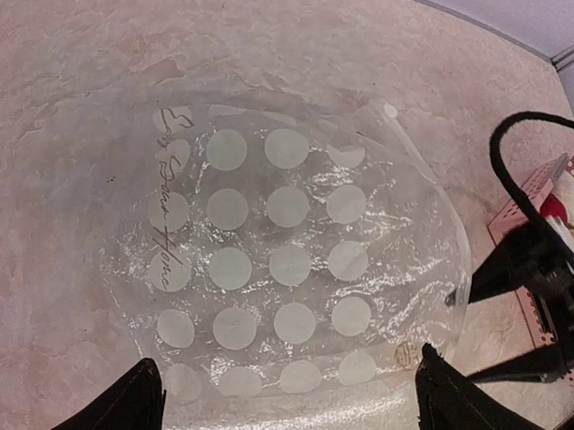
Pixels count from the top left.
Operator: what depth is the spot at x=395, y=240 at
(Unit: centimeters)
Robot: Around 30.5cm
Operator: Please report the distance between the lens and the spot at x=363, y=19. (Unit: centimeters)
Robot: Around 37.4cm
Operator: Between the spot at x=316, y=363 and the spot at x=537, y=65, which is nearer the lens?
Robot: The spot at x=316, y=363
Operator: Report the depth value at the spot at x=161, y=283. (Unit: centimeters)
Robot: Around 25.3cm
